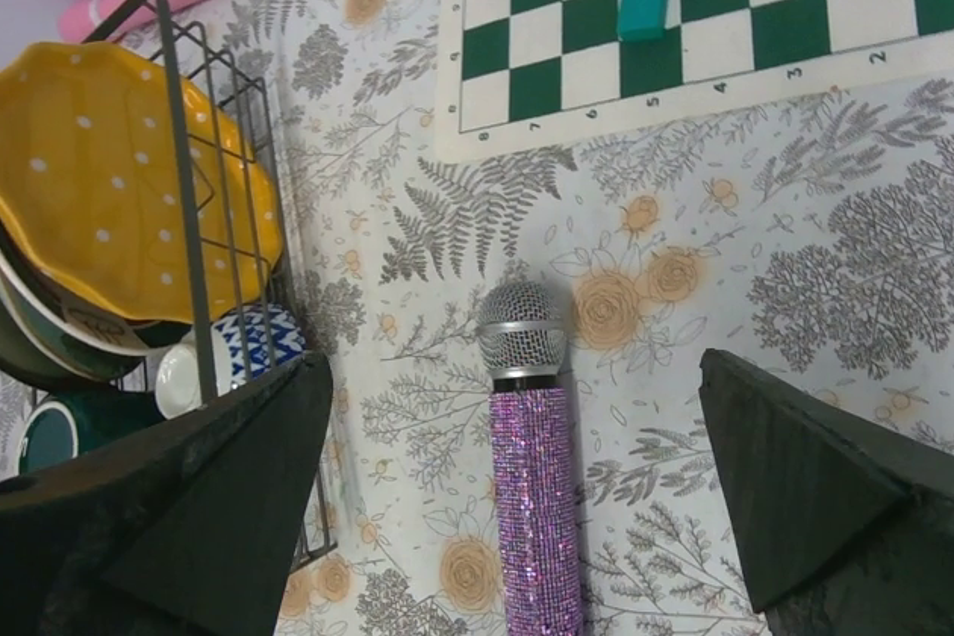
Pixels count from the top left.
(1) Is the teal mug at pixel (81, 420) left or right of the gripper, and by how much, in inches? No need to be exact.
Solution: 11 inches to the left
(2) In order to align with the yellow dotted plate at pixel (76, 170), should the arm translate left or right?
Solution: left
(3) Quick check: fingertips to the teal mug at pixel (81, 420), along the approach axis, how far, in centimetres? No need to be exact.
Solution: about 11 centimetres
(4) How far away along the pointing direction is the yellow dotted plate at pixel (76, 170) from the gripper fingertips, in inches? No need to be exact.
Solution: about 9 inches
